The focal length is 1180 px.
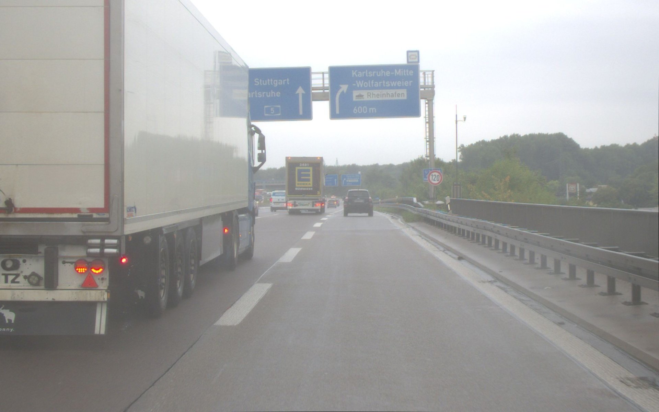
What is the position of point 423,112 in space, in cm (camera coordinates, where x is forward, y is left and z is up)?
(7748, -636, 583)

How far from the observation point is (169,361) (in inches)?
411

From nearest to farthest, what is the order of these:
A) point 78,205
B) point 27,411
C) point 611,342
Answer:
point 27,411 < point 78,205 < point 611,342

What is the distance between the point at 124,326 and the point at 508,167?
49005 millimetres

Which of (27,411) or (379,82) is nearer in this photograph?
(27,411)

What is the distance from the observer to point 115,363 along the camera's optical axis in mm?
10098

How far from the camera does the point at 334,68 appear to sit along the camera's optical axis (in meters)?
77.6

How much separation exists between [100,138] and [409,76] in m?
68.5

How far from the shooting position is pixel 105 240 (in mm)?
9871

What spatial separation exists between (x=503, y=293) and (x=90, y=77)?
364 inches

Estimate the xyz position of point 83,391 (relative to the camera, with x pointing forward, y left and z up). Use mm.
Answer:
(7878, 1636, -1265)

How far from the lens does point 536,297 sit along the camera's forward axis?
16.4 meters

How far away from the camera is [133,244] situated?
11427mm

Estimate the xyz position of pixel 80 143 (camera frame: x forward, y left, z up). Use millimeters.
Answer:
(9813, 2056, 486)

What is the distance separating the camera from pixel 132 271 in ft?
32.2

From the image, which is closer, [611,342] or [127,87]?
[127,87]

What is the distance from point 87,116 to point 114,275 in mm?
1334

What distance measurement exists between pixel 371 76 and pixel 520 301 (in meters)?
62.2

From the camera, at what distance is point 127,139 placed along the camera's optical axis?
32.3 feet

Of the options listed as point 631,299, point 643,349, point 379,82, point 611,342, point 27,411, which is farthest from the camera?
point 379,82

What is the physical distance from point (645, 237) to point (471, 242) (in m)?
13.7

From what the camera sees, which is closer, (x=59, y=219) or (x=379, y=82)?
(x=59, y=219)

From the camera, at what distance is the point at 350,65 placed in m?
77.5
